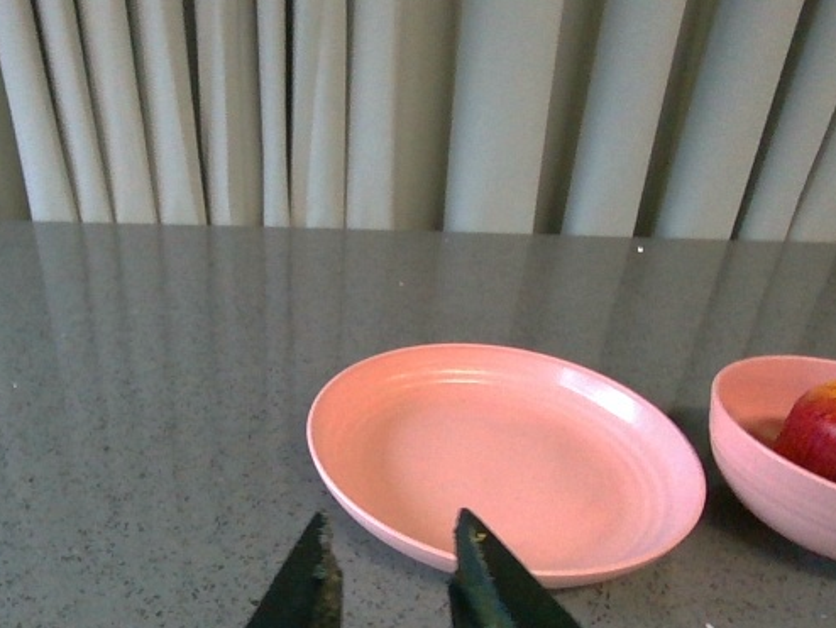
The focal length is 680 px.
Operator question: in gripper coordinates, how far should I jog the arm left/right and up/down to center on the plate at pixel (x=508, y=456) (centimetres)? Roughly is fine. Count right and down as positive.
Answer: (+9, +15)
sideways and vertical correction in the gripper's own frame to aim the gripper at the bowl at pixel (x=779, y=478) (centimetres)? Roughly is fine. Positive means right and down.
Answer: (+18, +11)
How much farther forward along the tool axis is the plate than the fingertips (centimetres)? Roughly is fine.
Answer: 22
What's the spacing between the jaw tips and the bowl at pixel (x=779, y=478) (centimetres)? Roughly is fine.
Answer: 26
